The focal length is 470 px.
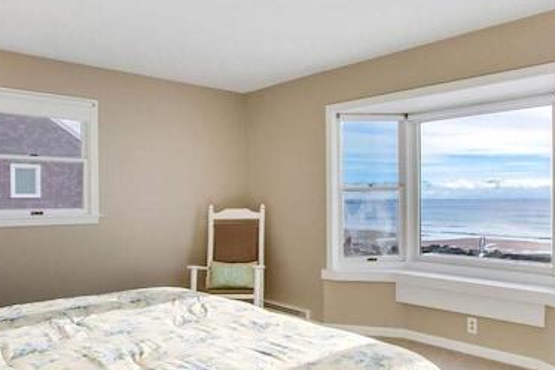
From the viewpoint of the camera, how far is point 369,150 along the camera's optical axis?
4.27m

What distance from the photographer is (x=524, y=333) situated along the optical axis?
312cm

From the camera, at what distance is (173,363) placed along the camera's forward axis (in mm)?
1734

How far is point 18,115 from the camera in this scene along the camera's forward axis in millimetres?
3989

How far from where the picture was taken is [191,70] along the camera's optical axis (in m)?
4.38

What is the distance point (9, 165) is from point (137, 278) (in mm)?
1367

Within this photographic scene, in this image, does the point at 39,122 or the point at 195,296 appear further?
the point at 39,122

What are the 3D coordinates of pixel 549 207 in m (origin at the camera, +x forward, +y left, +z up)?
(3.28, -2.02, -0.16)

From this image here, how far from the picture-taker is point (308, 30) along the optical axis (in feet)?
10.8

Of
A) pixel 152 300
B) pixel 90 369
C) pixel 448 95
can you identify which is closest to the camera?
pixel 90 369

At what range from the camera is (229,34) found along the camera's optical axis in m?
3.42

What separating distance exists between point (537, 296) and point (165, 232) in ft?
10.7

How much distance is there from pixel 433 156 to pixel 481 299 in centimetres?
131

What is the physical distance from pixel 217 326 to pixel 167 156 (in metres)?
2.70

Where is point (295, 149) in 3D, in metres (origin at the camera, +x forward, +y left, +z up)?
(4.58, -0.19, 0.34)

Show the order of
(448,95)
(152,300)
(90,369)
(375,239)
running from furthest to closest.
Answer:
(375,239), (448,95), (152,300), (90,369)

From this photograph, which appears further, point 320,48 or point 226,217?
point 226,217

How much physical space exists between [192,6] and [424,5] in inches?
54.7

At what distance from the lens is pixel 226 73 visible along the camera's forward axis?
14.6 feet

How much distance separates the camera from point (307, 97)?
14.7 feet

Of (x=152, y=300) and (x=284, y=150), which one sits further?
(x=284, y=150)

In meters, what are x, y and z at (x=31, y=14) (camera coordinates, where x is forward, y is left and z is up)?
(3.16, 1.48, 1.04)

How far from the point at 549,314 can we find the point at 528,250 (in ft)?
1.86
